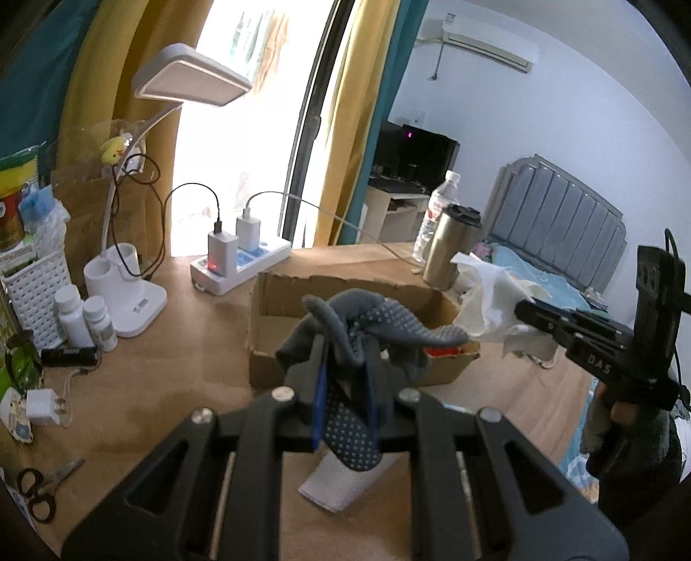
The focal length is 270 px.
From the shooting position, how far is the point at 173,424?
7.18 inches

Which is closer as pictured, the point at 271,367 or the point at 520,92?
the point at 271,367

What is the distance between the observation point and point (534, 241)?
6.044 feet

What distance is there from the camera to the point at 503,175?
5.822ft

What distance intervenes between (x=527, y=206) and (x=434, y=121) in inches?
41.50

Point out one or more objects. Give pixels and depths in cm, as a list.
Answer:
- open cardboard box (277, 297): 32.9 cm
- white desk lamp (129, 302): 26.2 cm
- cloth (492, 302): 19.9 cm

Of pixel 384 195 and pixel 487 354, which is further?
pixel 384 195

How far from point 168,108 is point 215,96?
48 millimetres

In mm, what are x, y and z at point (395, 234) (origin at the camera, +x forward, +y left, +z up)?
(1693, -337, 292)

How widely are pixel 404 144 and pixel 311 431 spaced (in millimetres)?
2074

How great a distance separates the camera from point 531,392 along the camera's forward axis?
1.036 feet

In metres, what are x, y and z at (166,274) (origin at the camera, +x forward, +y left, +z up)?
(0.360, 0.286, 0.007)

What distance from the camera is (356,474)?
192mm

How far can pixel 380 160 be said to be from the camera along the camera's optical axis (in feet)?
5.55

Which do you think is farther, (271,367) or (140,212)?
(140,212)

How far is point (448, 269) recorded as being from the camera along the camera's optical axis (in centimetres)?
49.4

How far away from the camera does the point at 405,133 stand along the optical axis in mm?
1754

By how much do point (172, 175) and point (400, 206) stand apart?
1.36 m
